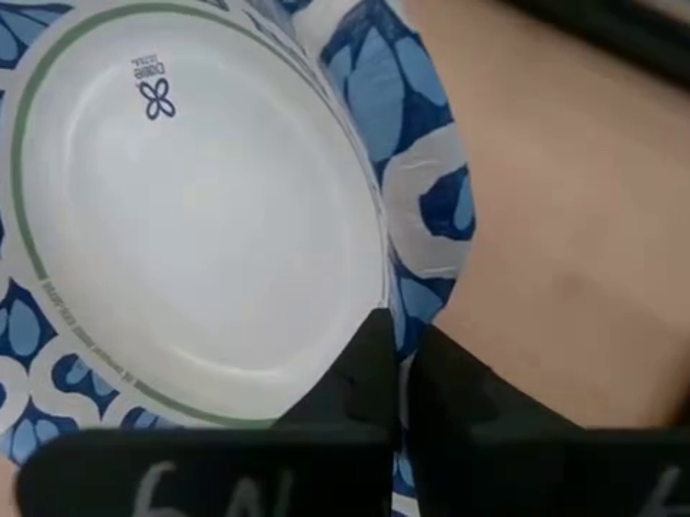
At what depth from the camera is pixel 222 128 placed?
150 millimetres

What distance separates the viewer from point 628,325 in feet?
0.74

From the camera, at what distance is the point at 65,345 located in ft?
0.52

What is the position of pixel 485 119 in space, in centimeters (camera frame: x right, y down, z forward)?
(7.1, -7.0, 23.2)

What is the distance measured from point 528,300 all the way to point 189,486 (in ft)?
0.74

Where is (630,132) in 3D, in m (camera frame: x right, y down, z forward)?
(0.141, -0.062, 0.223)

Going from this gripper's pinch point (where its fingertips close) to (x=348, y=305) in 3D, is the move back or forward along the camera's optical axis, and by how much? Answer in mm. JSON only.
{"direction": "forward", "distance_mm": 39}

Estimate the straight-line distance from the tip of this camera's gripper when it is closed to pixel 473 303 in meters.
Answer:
0.14

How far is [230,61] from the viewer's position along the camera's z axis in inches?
5.54

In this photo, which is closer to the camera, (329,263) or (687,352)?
(329,263)

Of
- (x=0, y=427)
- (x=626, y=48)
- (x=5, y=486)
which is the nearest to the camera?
(x=0, y=427)

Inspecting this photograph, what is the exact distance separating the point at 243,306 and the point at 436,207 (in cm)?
9.6

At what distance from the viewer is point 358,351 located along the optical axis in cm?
8.1

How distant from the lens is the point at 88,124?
0.16 metres

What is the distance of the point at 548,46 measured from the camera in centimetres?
22.6

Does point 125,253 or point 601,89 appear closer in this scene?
point 125,253

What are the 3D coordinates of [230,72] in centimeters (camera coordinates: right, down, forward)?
(-3.5, -5.7, 14.2)

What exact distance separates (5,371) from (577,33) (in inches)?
10.86

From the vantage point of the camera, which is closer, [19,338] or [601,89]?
[19,338]

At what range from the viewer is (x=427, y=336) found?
0.283ft

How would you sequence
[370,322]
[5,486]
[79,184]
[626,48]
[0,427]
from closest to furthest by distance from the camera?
[370,322] → [0,427] → [79,184] → [626,48] → [5,486]

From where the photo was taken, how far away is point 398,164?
8.3 centimetres

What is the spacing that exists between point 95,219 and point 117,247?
1.2 centimetres

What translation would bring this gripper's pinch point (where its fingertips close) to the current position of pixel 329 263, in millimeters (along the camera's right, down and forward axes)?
(-18, -16, 41)

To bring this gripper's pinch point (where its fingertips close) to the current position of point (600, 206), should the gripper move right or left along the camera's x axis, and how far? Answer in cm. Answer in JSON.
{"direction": "right", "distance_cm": 11.5}

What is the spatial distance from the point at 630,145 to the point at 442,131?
0.19 meters

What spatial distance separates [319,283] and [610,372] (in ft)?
0.56
